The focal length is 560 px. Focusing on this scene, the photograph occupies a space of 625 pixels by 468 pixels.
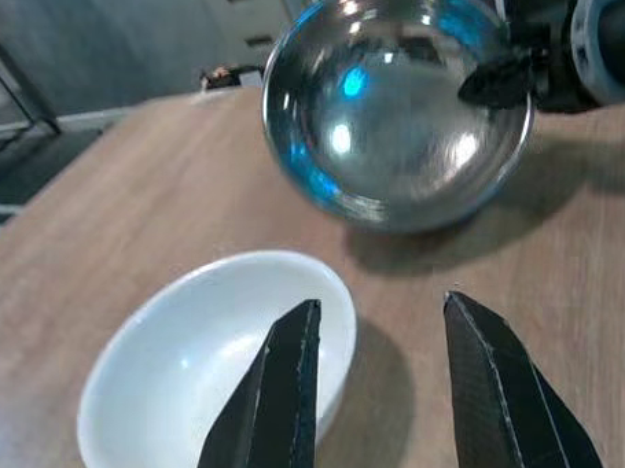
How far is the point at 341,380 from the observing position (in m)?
0.252

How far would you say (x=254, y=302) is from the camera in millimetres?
354

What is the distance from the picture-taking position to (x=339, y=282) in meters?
0.306

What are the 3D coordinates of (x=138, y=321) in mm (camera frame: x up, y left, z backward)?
(-54, 106, -343)

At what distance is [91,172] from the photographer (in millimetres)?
696

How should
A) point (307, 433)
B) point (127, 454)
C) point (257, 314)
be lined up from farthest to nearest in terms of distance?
point (257, 314)
point (127, 454)
point (307, 433)

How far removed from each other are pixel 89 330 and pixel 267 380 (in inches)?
15.72

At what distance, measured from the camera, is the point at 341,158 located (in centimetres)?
39.3

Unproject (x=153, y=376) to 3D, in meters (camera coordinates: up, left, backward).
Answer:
(-0.085, 0.094, -0.332)

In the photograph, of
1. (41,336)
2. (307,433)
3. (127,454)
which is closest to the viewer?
(307,433)

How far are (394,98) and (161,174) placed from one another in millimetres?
316

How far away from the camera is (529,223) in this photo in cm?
35.1

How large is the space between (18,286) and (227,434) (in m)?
0.534

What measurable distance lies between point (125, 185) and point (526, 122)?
0.441 meters

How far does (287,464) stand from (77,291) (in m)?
0.468

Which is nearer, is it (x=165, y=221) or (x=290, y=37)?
(x=290, y=37)

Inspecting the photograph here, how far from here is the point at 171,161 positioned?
0.636 meters

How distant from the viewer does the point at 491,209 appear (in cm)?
37.2

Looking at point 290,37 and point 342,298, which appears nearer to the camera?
point 342,298

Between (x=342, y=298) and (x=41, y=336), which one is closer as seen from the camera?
(x=342, y=298)

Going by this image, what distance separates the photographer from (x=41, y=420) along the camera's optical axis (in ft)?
1.241

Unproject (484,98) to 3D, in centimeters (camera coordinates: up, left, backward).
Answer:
(9.1, -11.5, -37.0)

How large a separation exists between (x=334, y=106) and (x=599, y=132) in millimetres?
188
